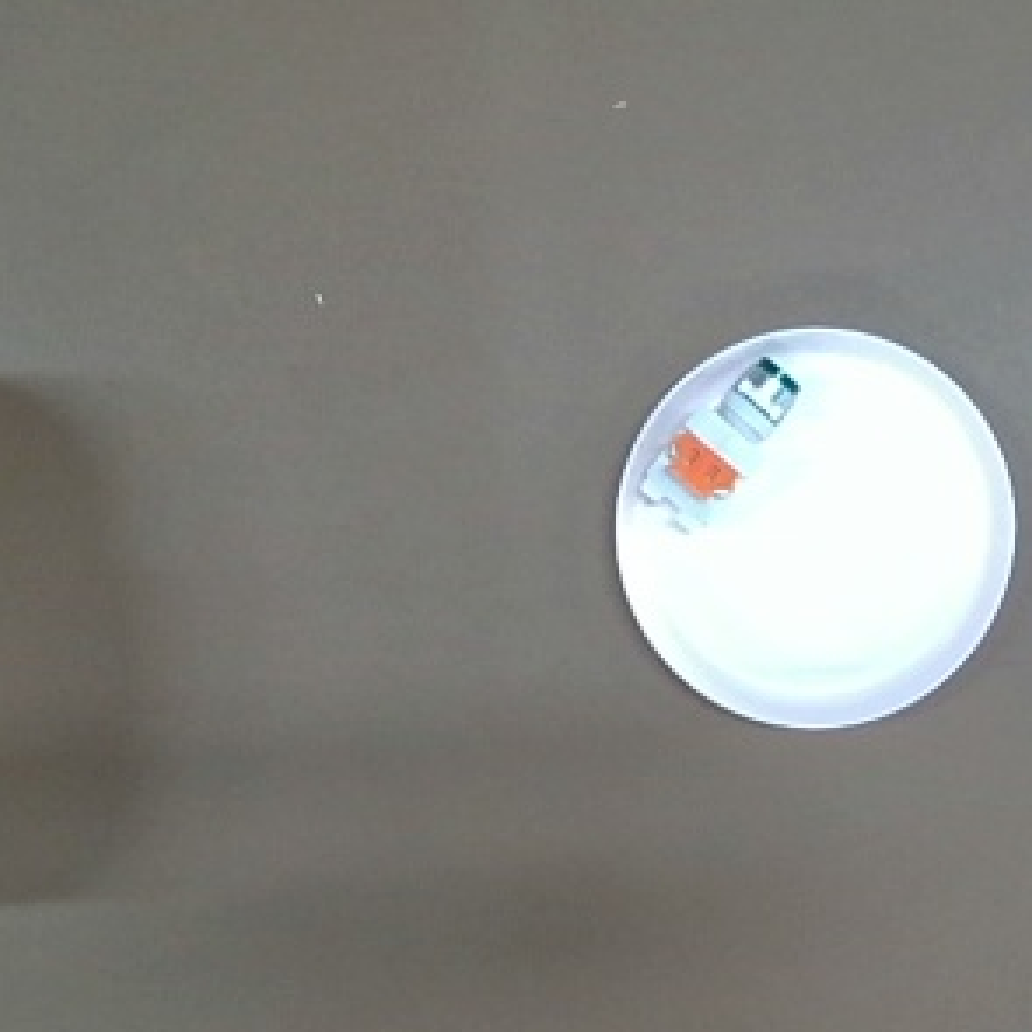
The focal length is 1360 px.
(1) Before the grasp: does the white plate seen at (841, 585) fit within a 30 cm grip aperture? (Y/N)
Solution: Y.
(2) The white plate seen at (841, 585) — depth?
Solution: 63.7 cm.
